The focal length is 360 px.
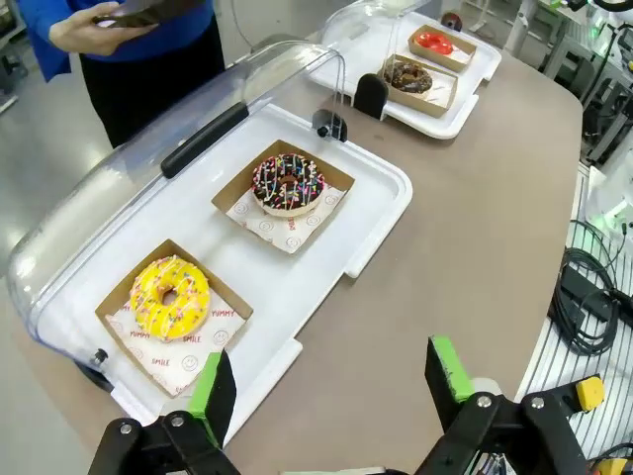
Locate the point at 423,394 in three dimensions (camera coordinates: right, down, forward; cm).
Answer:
(12.3, 17.2, 36.7)

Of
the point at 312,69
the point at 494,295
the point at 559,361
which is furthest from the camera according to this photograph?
the point at 559,361

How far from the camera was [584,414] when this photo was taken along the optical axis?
0.478 metres

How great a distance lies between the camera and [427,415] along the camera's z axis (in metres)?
0.355

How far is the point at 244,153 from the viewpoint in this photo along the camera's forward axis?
518 millimetres

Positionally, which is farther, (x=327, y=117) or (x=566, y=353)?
(x=566, y=353)

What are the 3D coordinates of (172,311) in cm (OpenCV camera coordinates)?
(-15.2, 7.4, 35.7)

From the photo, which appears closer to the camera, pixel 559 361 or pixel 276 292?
pixel 276 292

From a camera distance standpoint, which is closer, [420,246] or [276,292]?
[276,292]

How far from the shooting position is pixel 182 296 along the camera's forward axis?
0.366 m

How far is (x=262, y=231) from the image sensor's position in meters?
0.450

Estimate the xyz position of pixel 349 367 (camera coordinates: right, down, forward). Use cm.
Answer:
(3.8, 13.9, 37.9)

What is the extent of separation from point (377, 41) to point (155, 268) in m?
0.461

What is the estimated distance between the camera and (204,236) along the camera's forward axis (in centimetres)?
44.4

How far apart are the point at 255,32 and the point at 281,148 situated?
2.301 meters

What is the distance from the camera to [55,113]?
1.925 meters

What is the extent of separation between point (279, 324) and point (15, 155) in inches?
96.78

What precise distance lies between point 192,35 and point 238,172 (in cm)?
44.8

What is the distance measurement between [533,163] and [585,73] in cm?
220.4

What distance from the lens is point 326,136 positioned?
1.619 ft

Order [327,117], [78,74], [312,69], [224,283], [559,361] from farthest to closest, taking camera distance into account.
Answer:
[78,74], [559,361], [327,117], [224,283], [312,69]

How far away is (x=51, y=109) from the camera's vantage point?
76.78 inches

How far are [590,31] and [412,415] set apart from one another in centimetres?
279.4
